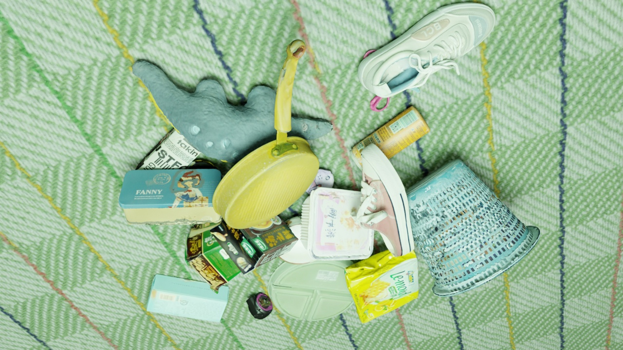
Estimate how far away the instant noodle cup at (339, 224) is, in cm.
88.7
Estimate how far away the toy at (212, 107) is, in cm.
76.4
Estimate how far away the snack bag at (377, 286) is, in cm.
100.1
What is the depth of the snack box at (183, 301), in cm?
102.9
